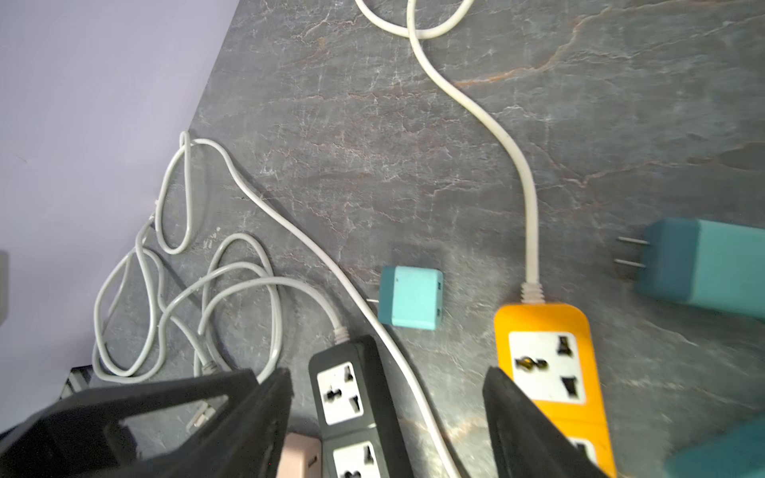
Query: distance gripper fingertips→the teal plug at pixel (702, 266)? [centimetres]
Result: 16.9 cm.
